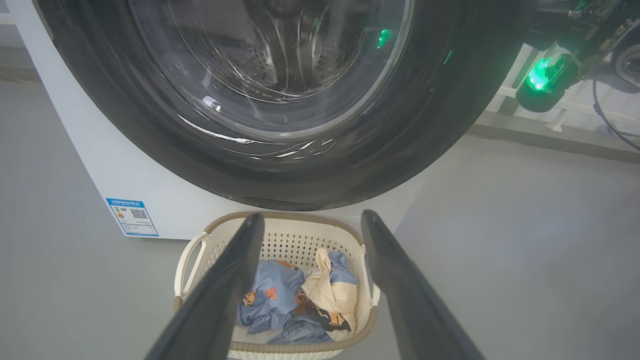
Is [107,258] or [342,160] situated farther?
[107,258]

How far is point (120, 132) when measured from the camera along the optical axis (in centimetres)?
34.9

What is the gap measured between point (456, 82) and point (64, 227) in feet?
2.55

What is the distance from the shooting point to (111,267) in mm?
462

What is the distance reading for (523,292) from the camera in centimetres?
56.7

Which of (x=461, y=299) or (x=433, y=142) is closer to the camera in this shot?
(x=433, y=142)

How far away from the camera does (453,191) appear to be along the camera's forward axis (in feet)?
2.77

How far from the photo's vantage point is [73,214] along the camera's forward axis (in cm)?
53.5

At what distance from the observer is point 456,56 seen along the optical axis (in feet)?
0.88

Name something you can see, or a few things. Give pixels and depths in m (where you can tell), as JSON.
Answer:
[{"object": "green light", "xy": [542, 75]}, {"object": "basket", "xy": [192, 250]}, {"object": "clothes", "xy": [272, 300], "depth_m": 0.374}, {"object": "white washing machine", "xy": [100, 170], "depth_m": 0.390}, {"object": "blue label", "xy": [132, 217], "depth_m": 0.461}]

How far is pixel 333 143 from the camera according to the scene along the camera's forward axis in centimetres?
34.8

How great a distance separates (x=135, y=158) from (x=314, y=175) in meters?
0.28

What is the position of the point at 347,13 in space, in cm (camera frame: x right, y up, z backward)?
(3.5, 20.4, -30.3)

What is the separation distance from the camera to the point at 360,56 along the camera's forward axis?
0.33 m

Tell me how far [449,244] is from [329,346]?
0.48 m

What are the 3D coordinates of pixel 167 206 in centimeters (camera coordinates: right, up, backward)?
(-28.0, -5.7, -44.9)

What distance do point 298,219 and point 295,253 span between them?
86 mm

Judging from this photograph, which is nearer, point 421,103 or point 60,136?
point 421,103
